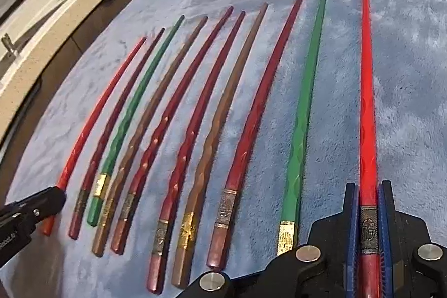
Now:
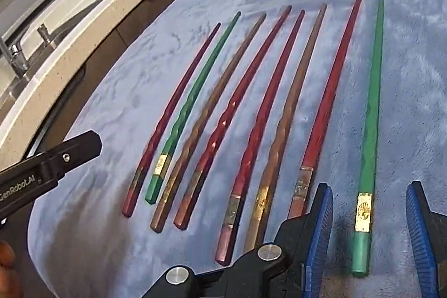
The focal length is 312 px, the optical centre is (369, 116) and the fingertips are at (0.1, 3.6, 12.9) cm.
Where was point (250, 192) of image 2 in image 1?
[178, 217]
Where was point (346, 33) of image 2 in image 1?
[282, 35]
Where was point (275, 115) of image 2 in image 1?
[205, 130]
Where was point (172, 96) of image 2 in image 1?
[113, 110]
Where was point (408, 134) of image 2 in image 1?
[338, 150]
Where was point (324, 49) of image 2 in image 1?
[258, 54]
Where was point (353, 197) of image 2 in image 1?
[276, 225]
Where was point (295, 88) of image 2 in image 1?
[226, 99]
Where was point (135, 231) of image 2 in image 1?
[80, 254]
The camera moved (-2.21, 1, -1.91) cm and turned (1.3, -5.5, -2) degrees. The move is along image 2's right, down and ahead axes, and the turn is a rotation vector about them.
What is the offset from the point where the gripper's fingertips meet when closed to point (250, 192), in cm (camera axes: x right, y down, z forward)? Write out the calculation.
In image 1: (178, 217)
Lens distortion: too large to triangulate
Depth by eye ≈ 16.1 cm
Right of the camera ≈ -6.7 cm
Down from the camera ≈ 4.2 cm
From the fingertips = (right, down, depth) - fingertips = (-6.7, 4.2, 16.1) - (0.1, 3.6, 12.9) = (-6.8, 0.6, 3.2) cm
Would the fingertips close on that exact spot? no
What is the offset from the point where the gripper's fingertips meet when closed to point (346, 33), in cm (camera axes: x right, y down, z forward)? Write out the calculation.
In image 1: (282, 35)
Lens distortion: too large to triangulate
Depth by eye ≈ 24.4 cm
Right of the camera ≈ -1.9 cm
Down from the camera ≈ -6.7 cm
From the fingertips = (right, down, depth) - fingertips = (-1.9, -6.7, 24.4) - (0.1, 3.6, 12.9) = (-2.0, -10.3, 11.5) cm
Would the fingertips close on that exact spot? no
